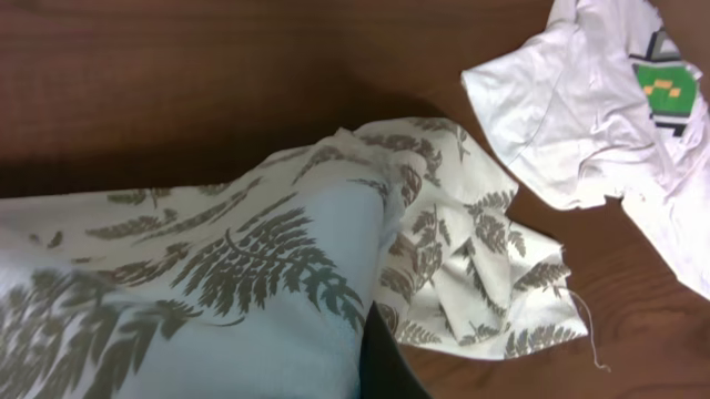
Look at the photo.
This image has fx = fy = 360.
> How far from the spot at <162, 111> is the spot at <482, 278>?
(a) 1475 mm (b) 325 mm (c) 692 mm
b
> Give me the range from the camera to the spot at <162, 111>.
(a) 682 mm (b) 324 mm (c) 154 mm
b
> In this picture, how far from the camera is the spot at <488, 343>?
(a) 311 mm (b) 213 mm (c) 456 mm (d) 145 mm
a
